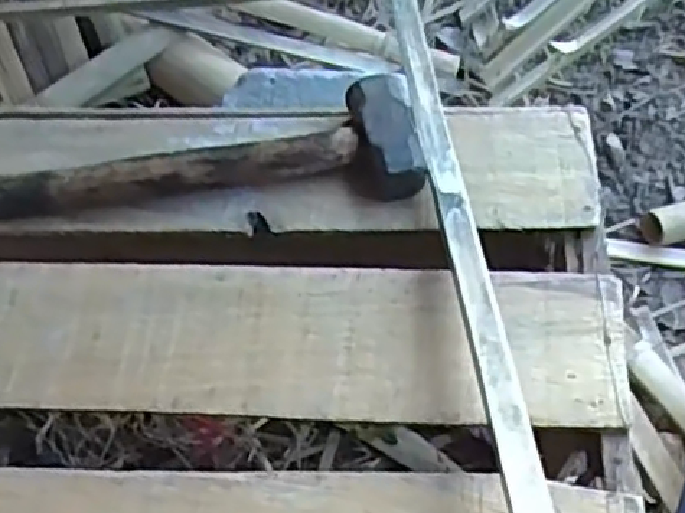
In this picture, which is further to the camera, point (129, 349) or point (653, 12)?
point (653, 12)

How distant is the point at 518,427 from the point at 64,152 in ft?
1.16

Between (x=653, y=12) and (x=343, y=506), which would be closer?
(x=343, y=506)

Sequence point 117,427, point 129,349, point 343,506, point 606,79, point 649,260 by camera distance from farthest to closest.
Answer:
point 606,79, point 649,260, point 117,427, point 129,349, point 343,506

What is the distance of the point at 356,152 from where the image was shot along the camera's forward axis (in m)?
0.54

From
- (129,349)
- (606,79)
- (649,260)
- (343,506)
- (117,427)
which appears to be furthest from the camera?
(606,79)

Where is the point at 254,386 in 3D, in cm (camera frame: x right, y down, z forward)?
(-4.8, 7.1, 48.7)

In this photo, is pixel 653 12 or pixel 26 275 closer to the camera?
pixel 26 275

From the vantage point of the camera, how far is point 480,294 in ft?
1.51

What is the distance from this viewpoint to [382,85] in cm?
55.2

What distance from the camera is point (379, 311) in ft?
1.64

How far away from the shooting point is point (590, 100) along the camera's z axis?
987 millimetres

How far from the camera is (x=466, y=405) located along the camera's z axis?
466mm

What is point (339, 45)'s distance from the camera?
3.365 feet

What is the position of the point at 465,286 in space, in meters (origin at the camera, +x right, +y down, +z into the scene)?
(0.064, 0.016, 0.464)

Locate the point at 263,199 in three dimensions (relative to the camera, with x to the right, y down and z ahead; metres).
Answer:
(-0.049, -0.035, 0.551)

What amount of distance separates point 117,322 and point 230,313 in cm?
6.5

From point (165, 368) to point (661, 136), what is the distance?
26.48 inches

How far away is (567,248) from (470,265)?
3.30 inches

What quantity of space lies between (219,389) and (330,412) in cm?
6.3

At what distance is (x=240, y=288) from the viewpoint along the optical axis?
515mm

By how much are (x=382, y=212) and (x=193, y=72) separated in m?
0.54

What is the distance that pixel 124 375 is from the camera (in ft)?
1.63
